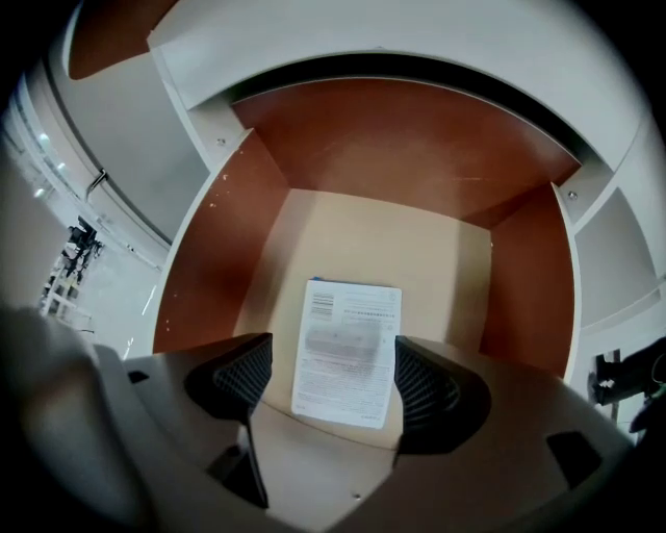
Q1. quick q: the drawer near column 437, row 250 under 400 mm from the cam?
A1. yep

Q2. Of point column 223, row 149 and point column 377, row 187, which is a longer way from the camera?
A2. point column 377, row 187

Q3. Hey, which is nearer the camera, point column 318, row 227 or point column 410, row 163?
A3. point column 410, row 163

